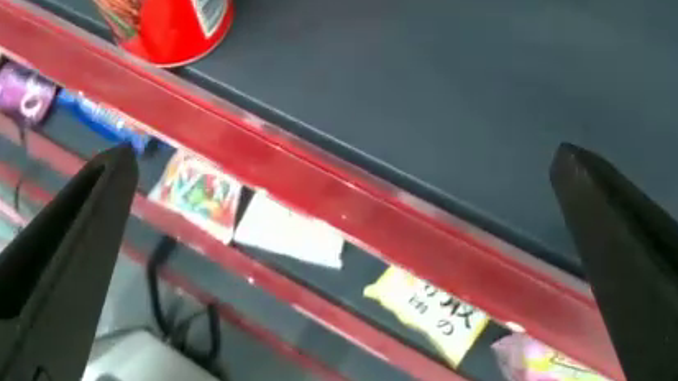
the spot at pixel <624, 63> camera depth - 272 millimeters
the spot at pixel <97, 38> depth (from camera) - 283 millimeters
the spot at pixel <160, 301> depth - 1048 millimeters
the spot at pixel <107, 73> camera range - 285 millimeters
